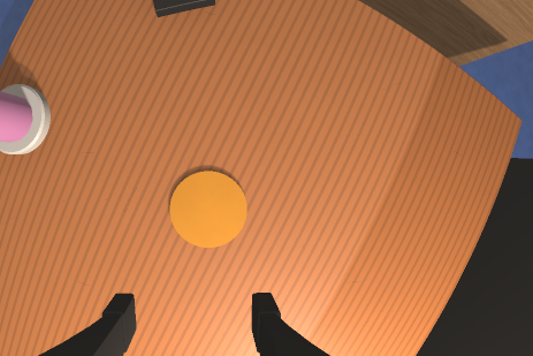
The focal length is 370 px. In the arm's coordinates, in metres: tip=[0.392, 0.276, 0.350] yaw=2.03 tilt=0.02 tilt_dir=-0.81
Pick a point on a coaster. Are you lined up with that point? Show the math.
Coaster: at (208, 209)
Spot straight below the gripper: (209, 212)
Error right in the picture ≈ 0.000 m
Error up in the picture ≈ 0.004 m
Picture right, in the arm's axes = (cos(yaw), sin(yaw)) = (cos(2.03), sin(2.03)) = (-0.443, 0.896)
Picture up, in the arm's axes = (-sin(yaw), cos(yaw)) = (-0.896, -0.443)
Move = error right × picture right + error up × picture up = 0.000 × (-0.443, 0.896) + 0.004 × (-0.896, -0.443) = (-0.004, -0.002) m
Target = tip + move = (0.392, 0.276) + (-0.004, -0.002) = (0.388, 0.274) m
Length of the move = √((-0.004)² + (-0.002)²) = 0.004 m
Lined up (within 0.02 m)? 0.004 < 0.02, so yes
